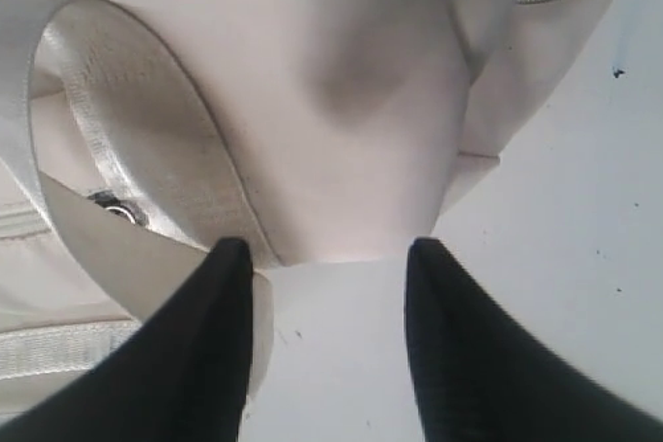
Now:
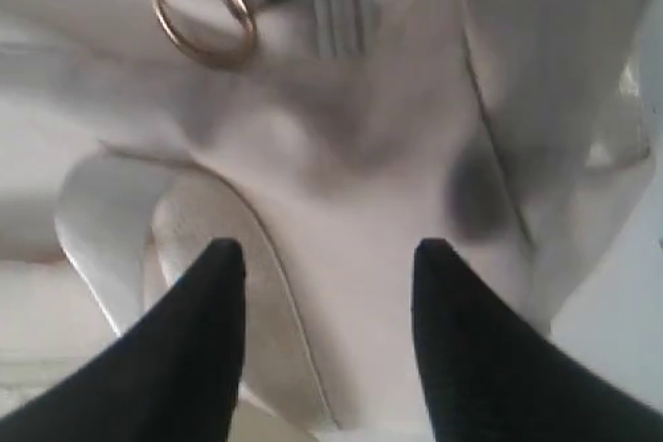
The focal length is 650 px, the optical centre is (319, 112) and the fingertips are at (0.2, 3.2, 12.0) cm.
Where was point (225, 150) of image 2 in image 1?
out of view
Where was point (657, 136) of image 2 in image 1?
out of view
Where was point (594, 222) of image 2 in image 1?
[545, 54]
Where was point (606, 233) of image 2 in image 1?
[558, 65]
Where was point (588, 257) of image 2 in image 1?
[539, 91]
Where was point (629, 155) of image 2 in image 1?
out of view
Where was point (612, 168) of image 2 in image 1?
out of view
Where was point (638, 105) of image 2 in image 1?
out of view
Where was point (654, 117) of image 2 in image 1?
out of view
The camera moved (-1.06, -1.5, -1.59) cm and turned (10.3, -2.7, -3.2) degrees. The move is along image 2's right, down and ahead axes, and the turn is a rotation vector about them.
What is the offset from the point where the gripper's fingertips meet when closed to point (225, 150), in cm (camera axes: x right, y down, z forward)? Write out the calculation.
Match in image 1: out of view, so can't triangulate
Estimated depth ≈ 16.8 cm
Right of the camera = (x − centre x) × depth ÷ focal length = (225 − 319) × 16.8 ÷ 650 = -2.4 cm
Down from the camera = (y − centre y) × depth ÷ focal length = (150 − 112) × 16.8 ÷ 650 = 1.0 cm
From the fingertips = (right, down, depth) − fingertips = (-2.4, 1.0, 16.8) − (0.2, 3.2, 12.0) = (-2.6, -2.2, 4.8) cm
Between the fingers? no
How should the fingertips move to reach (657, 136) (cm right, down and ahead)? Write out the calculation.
Match in image 1: out of view, so can't triangulate
Estimated depth ≈ 25.1 cm
Right of the camera ≈ 12.9 cm
Down from the camera ≈ 0.9 cm
From the fingertips = (right, down, depth) − fingertips = (12.9, 0.9, 25.1) − (0.2, 3.2, 12.0) = (12.7, -2.3, 13.1) cm
Between the fingers? no
